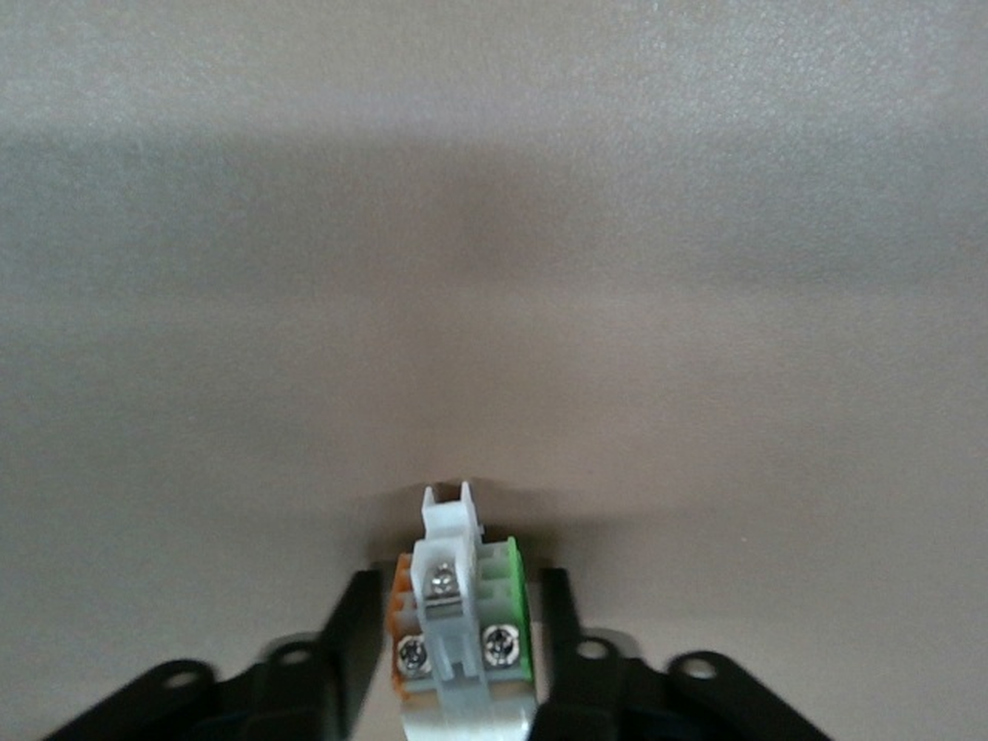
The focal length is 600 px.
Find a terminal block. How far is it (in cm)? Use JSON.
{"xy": [457, 609], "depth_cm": 11.7}
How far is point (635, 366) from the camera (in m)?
0.134
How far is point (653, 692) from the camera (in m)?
0.110
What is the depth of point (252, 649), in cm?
16.0
